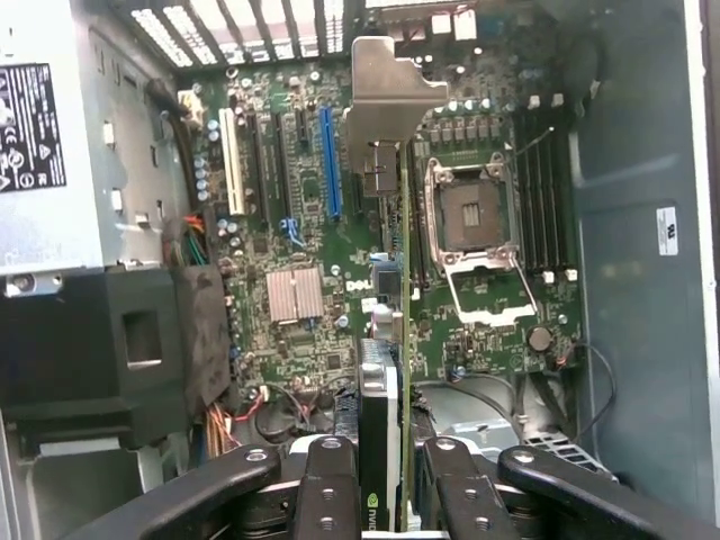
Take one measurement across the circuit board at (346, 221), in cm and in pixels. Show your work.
True span ≈ 31.0 cm
Endpoints: (212, 243), (569, 186)
Apparent span = √((569 - 212)² + (243 - 186)²) = 362 px
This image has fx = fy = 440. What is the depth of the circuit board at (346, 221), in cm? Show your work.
Depth = focal length · true span / apparent span = 440 · 31.0 / 362 = 37.7 cm
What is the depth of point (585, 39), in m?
0.34
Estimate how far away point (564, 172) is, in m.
0.38
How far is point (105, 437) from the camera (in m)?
0.24
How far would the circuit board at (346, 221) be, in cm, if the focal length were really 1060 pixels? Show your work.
Depth = focal length · true span / apparent span = 1060 · 31.0 / 362 = 90.8 cm
